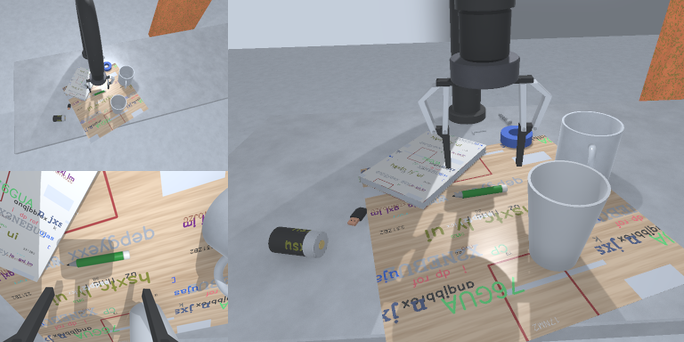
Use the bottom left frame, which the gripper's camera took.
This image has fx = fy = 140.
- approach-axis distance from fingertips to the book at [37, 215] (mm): 44
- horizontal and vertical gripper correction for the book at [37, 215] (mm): left: 66, up: 70
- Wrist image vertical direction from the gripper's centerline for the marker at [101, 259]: up
